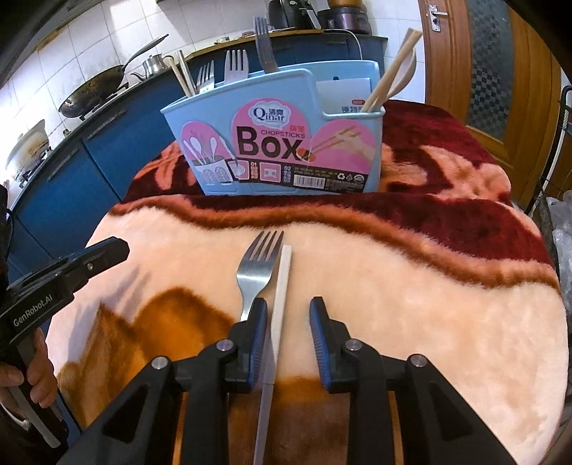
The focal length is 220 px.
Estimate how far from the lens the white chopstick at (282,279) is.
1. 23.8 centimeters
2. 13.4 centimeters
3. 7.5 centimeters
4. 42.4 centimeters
2.
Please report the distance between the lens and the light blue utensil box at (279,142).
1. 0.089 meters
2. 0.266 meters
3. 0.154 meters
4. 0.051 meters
3.
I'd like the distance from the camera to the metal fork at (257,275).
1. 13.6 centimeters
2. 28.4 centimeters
1.
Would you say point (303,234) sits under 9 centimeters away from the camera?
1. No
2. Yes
1.
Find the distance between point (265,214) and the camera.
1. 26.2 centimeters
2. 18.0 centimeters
2.
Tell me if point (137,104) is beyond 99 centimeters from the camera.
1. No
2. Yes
1.
